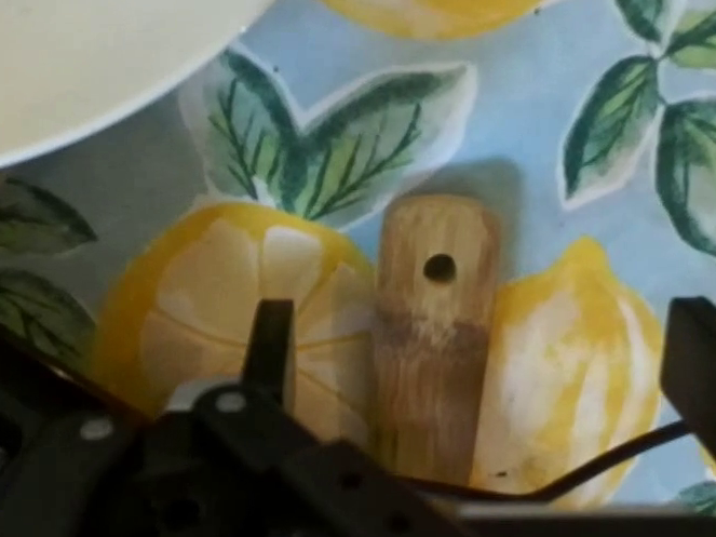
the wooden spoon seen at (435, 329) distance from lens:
18.2 cm
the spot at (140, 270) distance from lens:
17.6 cm
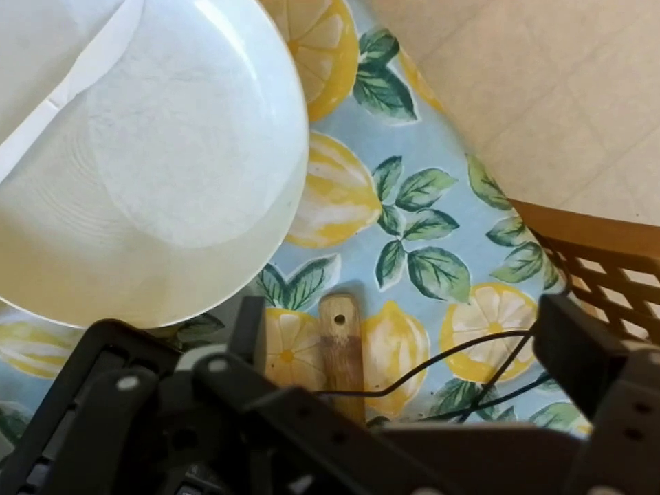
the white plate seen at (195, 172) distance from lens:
29.6 cm
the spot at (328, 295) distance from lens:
33.4 cm
